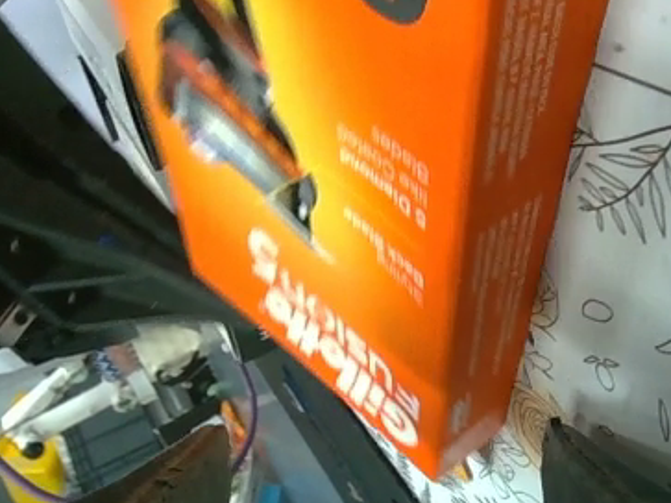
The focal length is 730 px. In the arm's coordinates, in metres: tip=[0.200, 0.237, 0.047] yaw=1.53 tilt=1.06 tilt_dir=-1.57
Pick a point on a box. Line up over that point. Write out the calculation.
Box: pixel (361, 65)
Where the gripper would land: (446, 410)
Offset right in the picture: about -0.021 m
Offset up in the picture: about 0.070 m
Picture right, in the arm's axes = (cos(yaw), sin(yaw)) = (cos(1.53), sin(1.53)) = (0.041, 0.999)
Picture up, in the arm's axes = (-sin(yaw), cos(yaw)) = (-0.999, 0.041)
Move = offset right * picture right + offset up * picture up = -0.021 * (0.041, 0.999) + 0.070 * (-0.999, 0.041) = (-0.071, -0.018) m
Goal = tip + move = (0.200, 0.237) + (-0.071, -0.018) = (0.129, 0.219) m
Distance to move = sqrt((-0.071)^2 + (-0.018)^2) = 0.073 m
Lined up already (within 0.02 m)? 0.073 >= 0.02, so no
